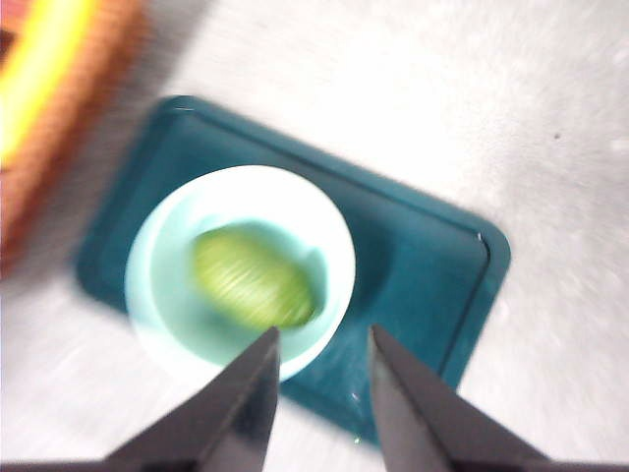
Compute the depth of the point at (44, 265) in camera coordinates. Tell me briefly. About 31.3 centimetres from the camera.
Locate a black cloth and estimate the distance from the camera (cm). I don't see the black cloth anywhere in the frame.
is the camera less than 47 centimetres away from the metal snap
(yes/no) I can't tell, because I don't see any metal snap.
